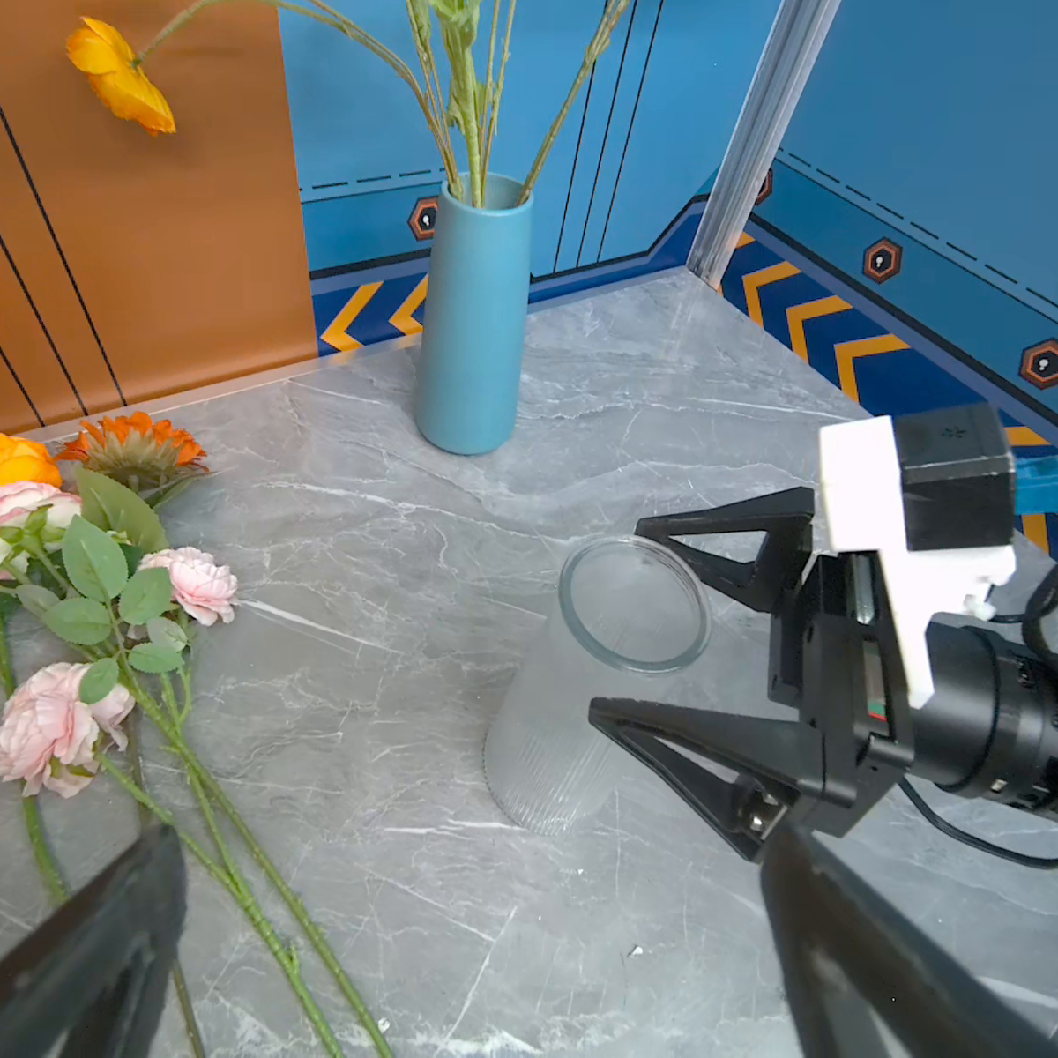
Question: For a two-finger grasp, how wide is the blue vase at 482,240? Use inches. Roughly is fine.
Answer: 3 inches

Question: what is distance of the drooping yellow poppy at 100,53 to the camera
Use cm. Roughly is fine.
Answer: 36 centimeters

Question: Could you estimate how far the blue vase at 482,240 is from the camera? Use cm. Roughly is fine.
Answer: 43 centimeters

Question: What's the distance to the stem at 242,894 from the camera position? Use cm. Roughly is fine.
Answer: 34 centimeters

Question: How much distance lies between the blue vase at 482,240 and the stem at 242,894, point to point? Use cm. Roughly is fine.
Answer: 43 centimeters

